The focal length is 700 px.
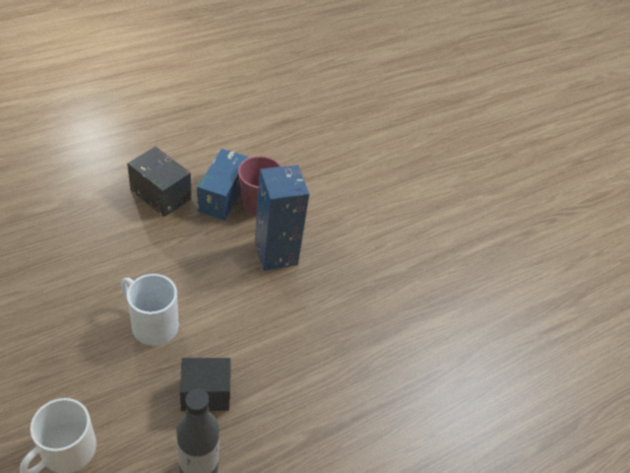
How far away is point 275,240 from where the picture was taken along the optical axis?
129.5cm

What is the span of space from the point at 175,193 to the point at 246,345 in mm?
353

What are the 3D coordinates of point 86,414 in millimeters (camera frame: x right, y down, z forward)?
(-344, 267, 1052)

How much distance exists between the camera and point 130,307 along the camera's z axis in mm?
1165

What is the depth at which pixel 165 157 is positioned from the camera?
1414mm

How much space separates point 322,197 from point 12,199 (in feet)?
2.064

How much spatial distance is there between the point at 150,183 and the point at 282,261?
302mm

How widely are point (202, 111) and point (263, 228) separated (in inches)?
18.45

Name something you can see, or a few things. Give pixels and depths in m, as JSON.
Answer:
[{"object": "box", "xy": [220, 185], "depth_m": 1.388}, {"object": "mug", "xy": [152, 300], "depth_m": 1.252}]

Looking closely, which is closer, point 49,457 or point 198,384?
point 49,457

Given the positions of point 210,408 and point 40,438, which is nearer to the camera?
point 40,438

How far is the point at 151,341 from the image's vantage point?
47.78 inches

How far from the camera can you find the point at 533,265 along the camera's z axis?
1448mm

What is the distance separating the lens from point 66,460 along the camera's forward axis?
3.390 ft

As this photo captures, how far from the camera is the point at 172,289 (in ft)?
3.940

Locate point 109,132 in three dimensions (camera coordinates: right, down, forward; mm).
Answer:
(-456, -231, 1555)

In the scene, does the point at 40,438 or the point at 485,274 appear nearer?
the point at 40,438

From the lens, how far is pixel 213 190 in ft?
4.517
